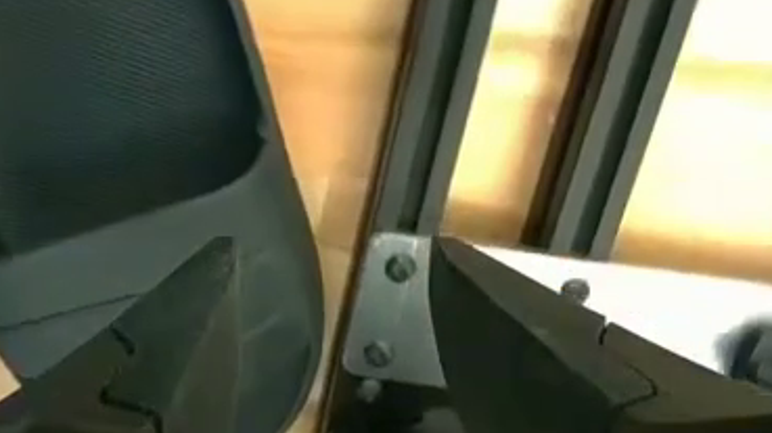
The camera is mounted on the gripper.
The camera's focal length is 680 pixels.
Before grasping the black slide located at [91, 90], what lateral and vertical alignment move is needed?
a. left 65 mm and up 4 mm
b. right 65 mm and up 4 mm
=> a. left 65 mm and up 4 mm
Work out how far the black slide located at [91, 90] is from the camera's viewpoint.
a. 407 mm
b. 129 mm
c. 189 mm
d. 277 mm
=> c. 189 mm
